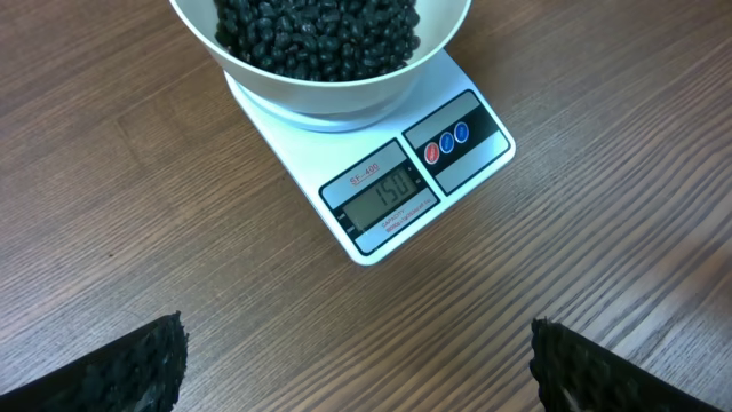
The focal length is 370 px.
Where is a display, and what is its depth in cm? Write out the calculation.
Pixel: (395, 188)
Endpoints: (351, 220), (409, 177)
Size in the image = sqrt((409 - 351)^2 + (220 - 177)^2) = 72 px
Real size: about 5.0 cm
Distance = focal length * real size / size in the image = 370 * 5.0 / 72 = 25.7 cm
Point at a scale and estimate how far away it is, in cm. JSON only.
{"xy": [384, 161], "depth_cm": 25.6}
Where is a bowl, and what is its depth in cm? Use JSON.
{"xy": [309, 97], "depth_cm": 18.2}
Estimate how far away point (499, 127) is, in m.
0.277
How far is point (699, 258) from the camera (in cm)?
29.5
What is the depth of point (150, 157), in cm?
25.9
